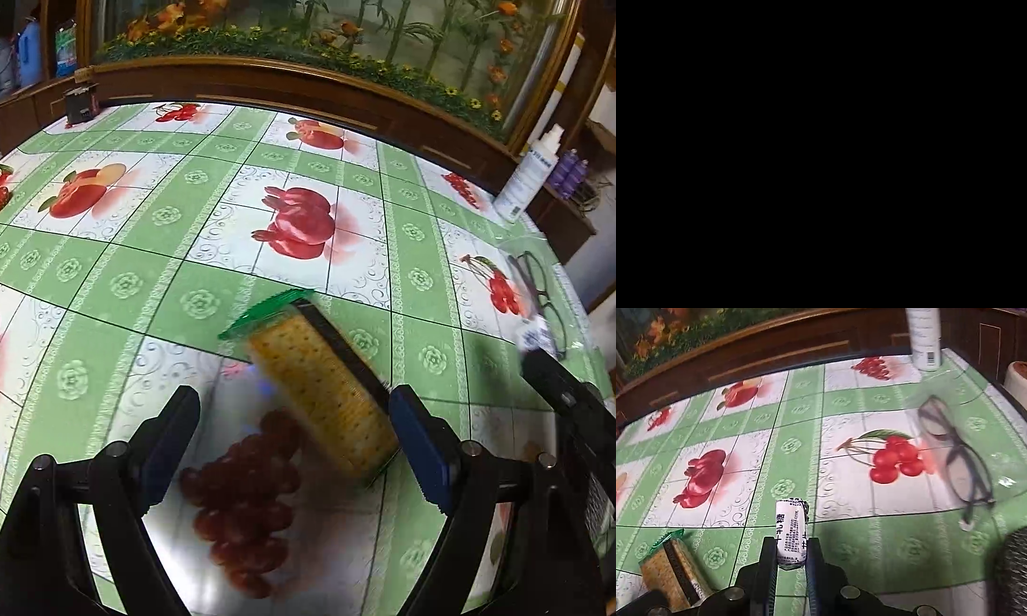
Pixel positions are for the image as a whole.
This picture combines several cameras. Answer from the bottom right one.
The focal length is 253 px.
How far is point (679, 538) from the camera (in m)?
0.210
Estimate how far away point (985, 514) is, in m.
0.141
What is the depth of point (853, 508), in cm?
18.8
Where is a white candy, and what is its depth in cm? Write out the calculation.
Pixel: (791, 532)
Opposite edges: (775, 534), (807, 534)
Size in the image = 807 - 775 = 32 px
Real size ≈ 1.4 cm
Distance = focal length × real size / size in the image = 253 × 1.4 / 32 = 11.1 cm
